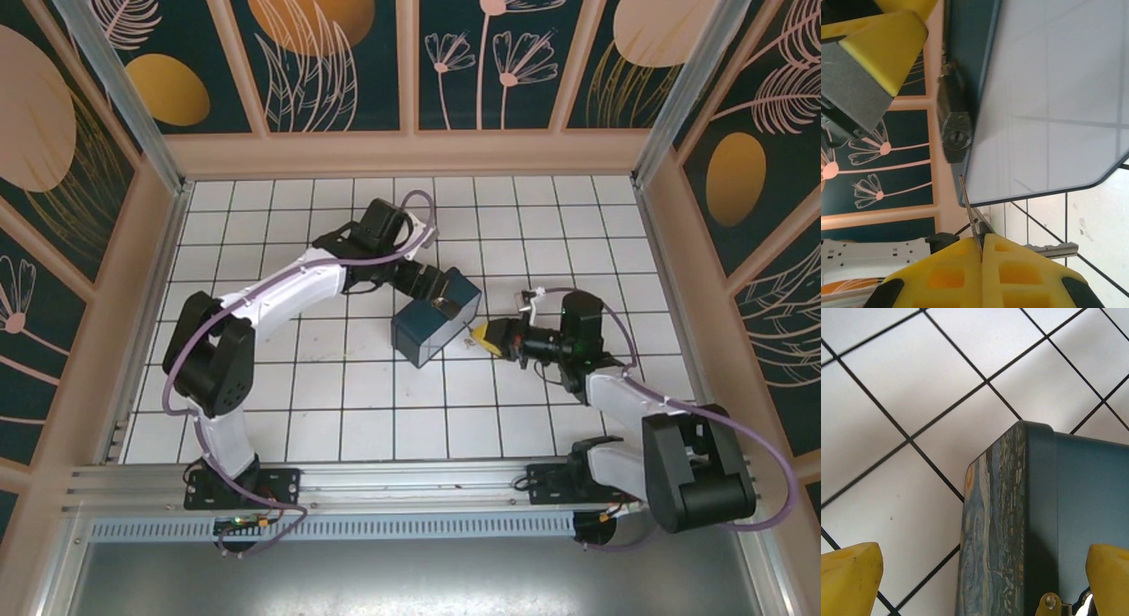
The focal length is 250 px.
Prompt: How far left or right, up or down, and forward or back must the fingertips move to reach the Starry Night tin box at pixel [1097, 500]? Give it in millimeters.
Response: right by 52 mm / up by 5 mm / forward by 28 mm

